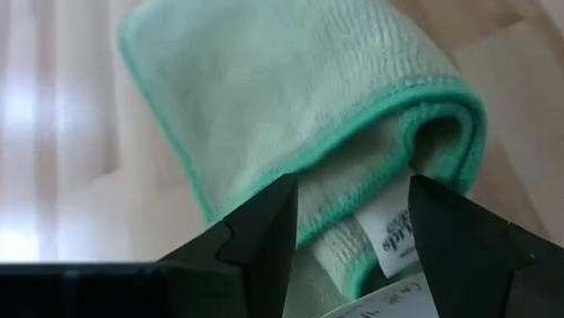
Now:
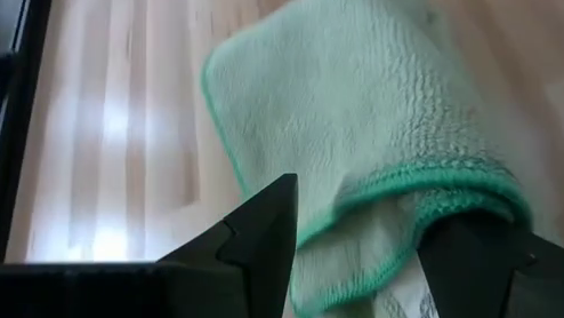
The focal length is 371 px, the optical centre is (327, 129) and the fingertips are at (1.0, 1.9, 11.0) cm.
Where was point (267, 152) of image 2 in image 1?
[208, 109]
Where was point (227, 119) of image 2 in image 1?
[155, 81]
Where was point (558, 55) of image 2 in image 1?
[466, 23]
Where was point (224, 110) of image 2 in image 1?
[150, 71]
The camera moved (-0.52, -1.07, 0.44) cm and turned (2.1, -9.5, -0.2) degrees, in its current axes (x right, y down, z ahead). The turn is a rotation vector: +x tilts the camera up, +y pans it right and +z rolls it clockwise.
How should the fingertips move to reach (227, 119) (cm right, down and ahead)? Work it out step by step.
In image 1: (155, 81)
Lens distortion: small
Without the rotation = (155, 81) rotated by (-2.1, 9.5, 0.2) degrees = (226, 97)
Parallax in y = 97 - 119 = -22 px
Pixels from centre = 97 - 129 = -32 px
Depth = (focal length × move down - pixels from centre × move ahead) / parallax = (371 × (-1.07) - (-32) × 0.44) / (-22) = (-396.97 - (-14.08)) / (-22) = -382.89 / (-22) = 17.4 cm
Right of the camera = (x - centre x) × depth / focal length = (227 - 327) × 17.4 / 371 = -4.7 cm
Down from the camera = (y - centre y) × depth / focal length = (119 - 129) × 17.4 / 371 = -0.5 cm
From the fingertips = (right, down, depth) - fingertips = (-4.7, -0.5, 17.4) - (1.0, 1.9, 11.0) = (-5.7, -2.4, 6.4) cm
If I closed now, would that point be between the fingertips? no
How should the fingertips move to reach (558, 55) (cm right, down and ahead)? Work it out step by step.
In image 1: (466, 23)
Lens distortion: small
Without the rotation = (466, 23) rotated by (-2.1, 9.5, 0.2) degrees = (540, 30)
Parallax in y = 30 - 55 = -25 px
Pixels from centre = 30 - 129 = -99 px
Depth = (focal length × move down - pixels from centre × move ahead) / parallax = (371 × (-1.07) - (-99) × 0.44) / (-25) = (-396.97 - (-43.56)) / (-25) = -353.41 / (-25) = 14.1 cm
Right of the camera = (x - centre x) × depth / focal length = (558 - 327) × 14.1 / 371 = 8.8 cm
Down from the camera = (y - centre y) × depth / focal length = (55 - 129) × 14.1 / 371 = -2.8 cm
From the fingertips = (right, down, depth) - fingertips = (8.8, -2.8, 14.1) - (1.0, 1.9, 11.0) = (7.8, -4.7, 3.1) cm
If I closed now, would that point be between the fingertips? no
